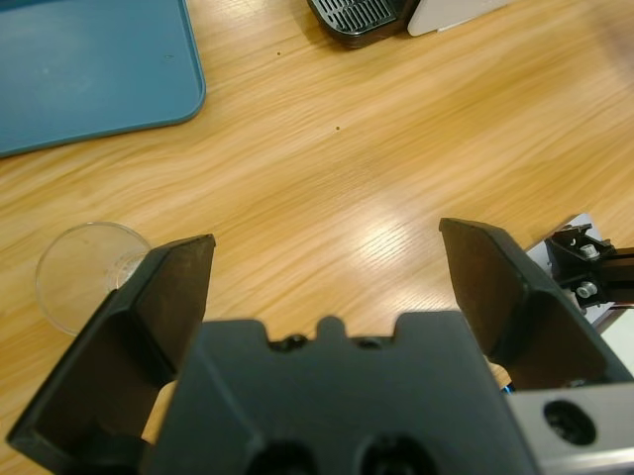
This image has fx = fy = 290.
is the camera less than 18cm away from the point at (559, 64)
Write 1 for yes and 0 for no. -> 0
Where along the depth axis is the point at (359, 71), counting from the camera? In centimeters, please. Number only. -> 31.9
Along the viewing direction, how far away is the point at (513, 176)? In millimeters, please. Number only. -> 340
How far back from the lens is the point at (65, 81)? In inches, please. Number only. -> 10.5
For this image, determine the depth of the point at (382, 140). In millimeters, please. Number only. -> 316
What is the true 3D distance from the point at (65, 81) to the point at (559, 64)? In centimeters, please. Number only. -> 56.1
